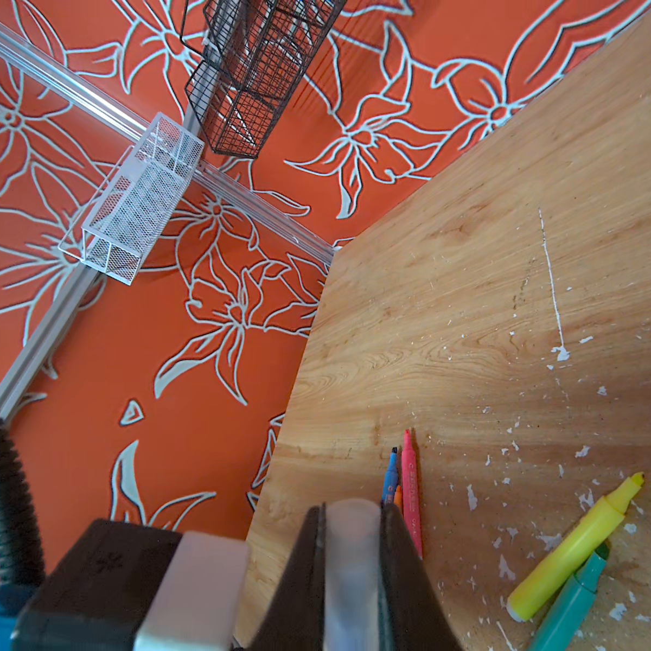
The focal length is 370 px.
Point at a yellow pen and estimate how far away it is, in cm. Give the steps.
Position in the image: (606, 516)
Opposite edges: (511, 616), (643, 475)
Size in pixels = √((643 - 511)² + (616 - 475)²) = 193 px
Physical size ≈ 12.3 cm
Depth = focal length × physical size / size in pixels = 370 × 12.3 / 193 = 23.6 cm
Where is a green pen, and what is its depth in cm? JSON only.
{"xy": [577, 598], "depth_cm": 22.1}
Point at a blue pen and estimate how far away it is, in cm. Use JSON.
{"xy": [392, 466], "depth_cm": 40.5}
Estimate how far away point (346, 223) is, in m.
0.849
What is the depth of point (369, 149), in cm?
67.2
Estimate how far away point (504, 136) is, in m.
0.517
